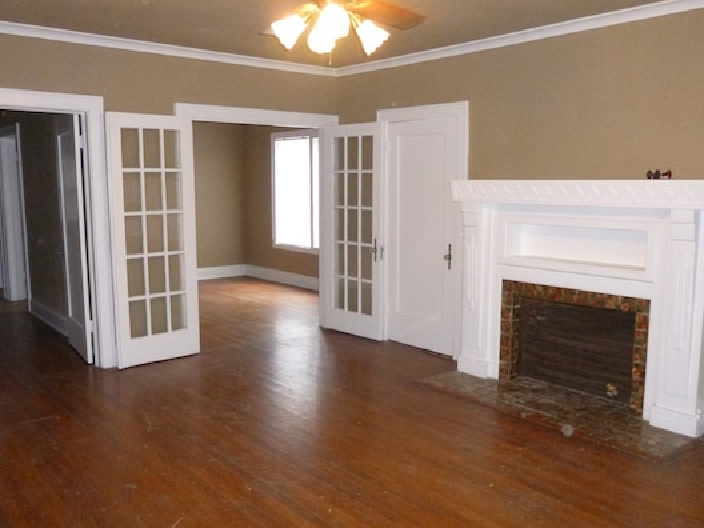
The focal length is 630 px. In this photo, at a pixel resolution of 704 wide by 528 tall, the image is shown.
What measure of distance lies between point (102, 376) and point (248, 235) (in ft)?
18.3

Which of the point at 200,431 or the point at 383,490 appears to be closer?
the point at 383,490

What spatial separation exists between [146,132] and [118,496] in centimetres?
310

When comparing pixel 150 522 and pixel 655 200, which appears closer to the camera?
pixel 150 522

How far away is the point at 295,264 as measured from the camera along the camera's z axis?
938 centimetres

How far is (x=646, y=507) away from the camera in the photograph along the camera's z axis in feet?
9.89

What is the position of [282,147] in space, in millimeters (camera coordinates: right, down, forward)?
(-1055, -1749, 9504)

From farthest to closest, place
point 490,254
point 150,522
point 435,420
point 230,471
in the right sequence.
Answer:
point 490,254 → point 435,420 → point 230,471 → point 150,522

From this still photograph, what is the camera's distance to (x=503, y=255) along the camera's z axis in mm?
4748

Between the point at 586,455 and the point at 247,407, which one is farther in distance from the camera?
the point at 247,407

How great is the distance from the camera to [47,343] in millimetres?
5932

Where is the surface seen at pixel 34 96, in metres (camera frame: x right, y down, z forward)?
(-2.33, -1.23, 4.56)

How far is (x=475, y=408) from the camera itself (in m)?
4.29

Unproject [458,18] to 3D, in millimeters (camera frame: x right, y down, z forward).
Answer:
(711, -1657, 4347)

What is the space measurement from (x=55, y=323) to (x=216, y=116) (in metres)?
2.83

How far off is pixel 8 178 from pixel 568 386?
6.95 meters

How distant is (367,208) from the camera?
615cm

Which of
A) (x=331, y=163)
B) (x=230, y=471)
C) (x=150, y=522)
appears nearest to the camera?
(x=150, y=522)

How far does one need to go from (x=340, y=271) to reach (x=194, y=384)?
7.39 ft

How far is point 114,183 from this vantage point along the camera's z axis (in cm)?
490

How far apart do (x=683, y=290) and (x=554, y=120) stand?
1.59 meters

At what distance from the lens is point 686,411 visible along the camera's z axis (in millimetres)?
3815

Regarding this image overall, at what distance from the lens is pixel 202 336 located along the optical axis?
626 cm
